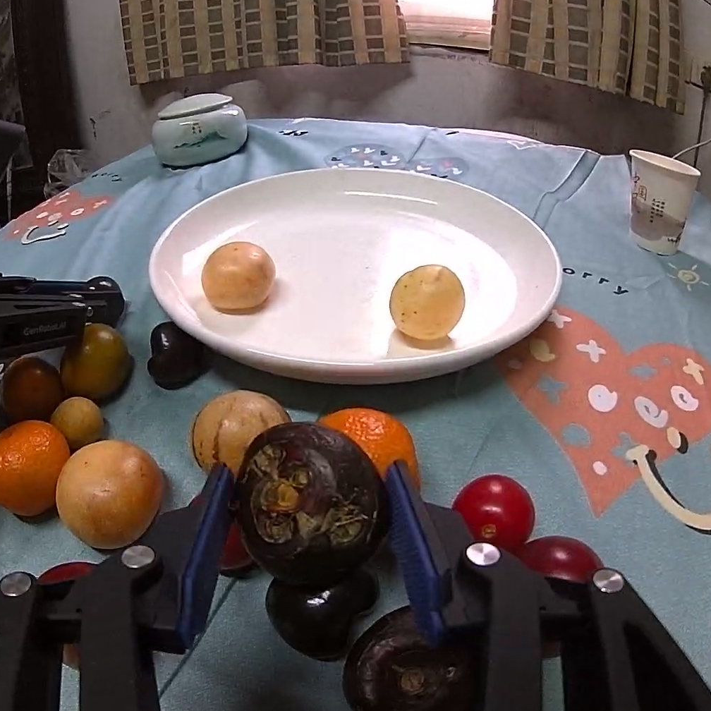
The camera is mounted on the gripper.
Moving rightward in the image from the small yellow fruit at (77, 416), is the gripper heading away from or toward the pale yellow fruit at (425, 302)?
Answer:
Toward.
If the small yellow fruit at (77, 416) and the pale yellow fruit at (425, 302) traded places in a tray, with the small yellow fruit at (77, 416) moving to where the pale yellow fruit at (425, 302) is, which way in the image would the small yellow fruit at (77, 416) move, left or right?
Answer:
Right.
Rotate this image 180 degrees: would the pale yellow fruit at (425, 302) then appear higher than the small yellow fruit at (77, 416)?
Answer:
No.
